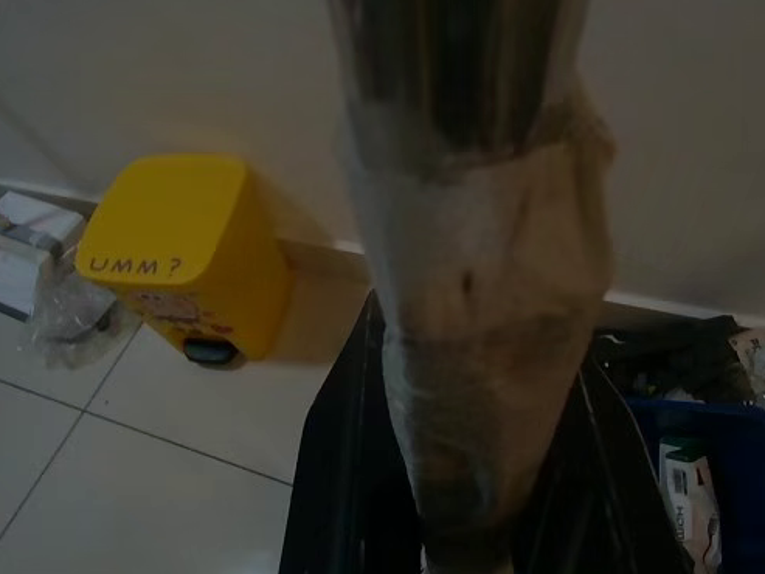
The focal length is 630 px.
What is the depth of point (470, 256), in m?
0.06
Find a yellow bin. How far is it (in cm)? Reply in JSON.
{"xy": [191, 241], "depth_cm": 89.6}
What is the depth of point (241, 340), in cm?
101.5
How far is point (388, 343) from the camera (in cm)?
6.3
